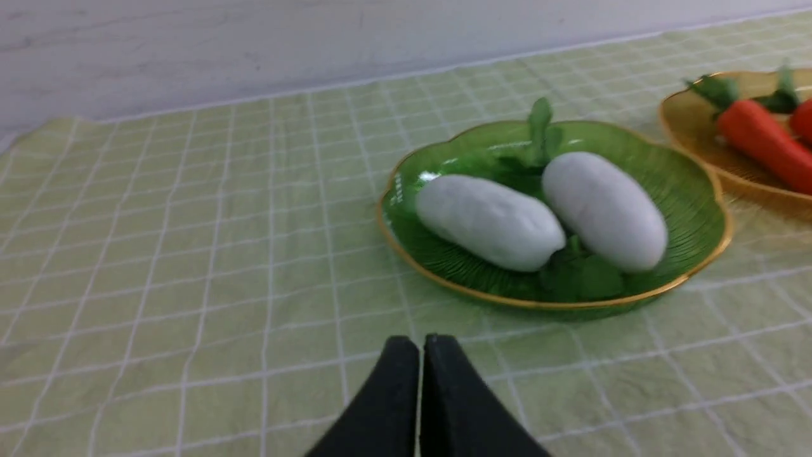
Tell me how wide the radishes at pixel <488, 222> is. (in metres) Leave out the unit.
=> 0.053
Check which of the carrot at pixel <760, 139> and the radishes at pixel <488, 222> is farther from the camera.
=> carrot
